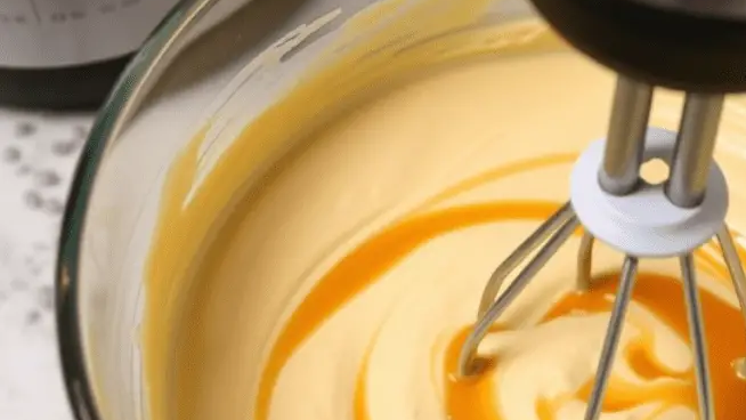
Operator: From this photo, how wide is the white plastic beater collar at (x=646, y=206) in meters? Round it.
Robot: 0.03
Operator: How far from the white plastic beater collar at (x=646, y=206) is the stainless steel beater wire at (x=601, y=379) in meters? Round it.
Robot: 0.04
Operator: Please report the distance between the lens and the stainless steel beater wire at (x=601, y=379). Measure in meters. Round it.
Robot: 0.38
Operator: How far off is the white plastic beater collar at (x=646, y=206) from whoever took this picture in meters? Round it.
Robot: 0.36
